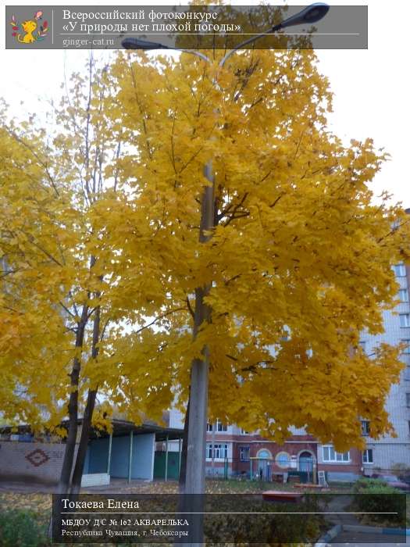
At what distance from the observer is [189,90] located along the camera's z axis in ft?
18.4

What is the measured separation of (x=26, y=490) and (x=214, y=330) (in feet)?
55.2

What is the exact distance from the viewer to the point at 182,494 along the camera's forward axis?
18.7ft

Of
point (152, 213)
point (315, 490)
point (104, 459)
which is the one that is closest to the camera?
point (152, 213)

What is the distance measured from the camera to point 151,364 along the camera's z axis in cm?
560

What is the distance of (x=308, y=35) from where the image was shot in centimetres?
729

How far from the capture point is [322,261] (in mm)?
5398

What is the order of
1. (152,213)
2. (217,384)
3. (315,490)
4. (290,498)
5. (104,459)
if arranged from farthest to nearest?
(104,459) → (315,490) → (290,498) → (217,384) → (152,213)

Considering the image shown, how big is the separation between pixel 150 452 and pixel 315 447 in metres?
12.3

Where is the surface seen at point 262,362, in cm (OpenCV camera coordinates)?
(79, 124, 642)

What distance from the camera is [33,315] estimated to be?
561cm

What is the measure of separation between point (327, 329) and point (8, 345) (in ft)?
12.6

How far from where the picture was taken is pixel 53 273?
18.1 feet

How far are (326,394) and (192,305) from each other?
8.55ft

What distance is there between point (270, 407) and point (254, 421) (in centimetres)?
65

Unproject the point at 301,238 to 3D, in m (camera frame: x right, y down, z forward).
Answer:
(1.05, -0.38, 5.04)

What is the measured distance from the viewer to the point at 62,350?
7328mm

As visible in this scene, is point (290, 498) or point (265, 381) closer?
point (265, 381)

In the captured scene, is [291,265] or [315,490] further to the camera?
[315,490]

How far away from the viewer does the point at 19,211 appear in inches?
261

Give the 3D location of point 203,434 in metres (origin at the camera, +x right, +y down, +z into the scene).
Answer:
(-0.02, 1.93, 5.59)

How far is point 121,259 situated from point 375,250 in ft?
9.90

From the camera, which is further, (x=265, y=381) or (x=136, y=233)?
(x=265, y=381)
